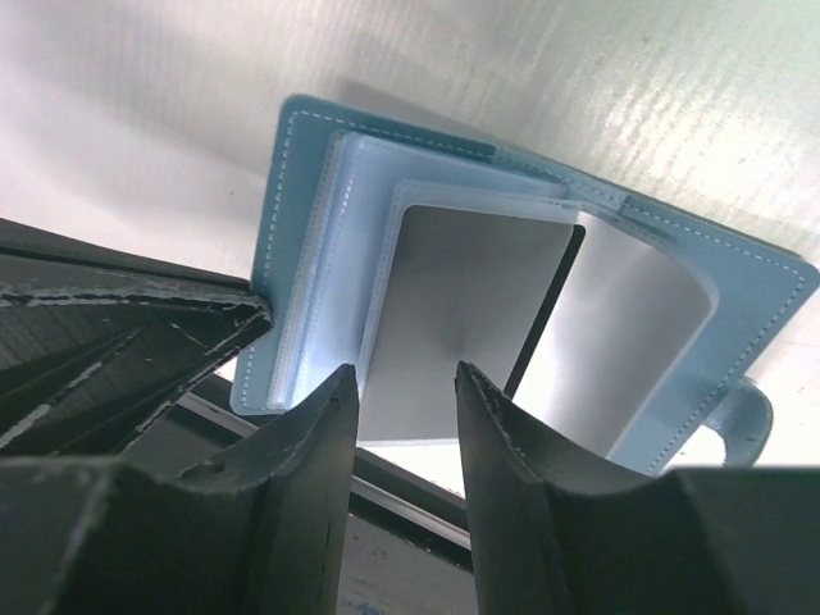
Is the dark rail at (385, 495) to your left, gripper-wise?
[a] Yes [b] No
a

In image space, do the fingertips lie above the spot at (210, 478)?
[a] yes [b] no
a

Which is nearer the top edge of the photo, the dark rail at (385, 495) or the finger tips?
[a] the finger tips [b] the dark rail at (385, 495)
a

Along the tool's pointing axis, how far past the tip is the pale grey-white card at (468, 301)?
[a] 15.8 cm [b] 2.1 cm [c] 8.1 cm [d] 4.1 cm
b

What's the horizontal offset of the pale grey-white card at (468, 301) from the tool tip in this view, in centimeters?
1.9 cm to the right

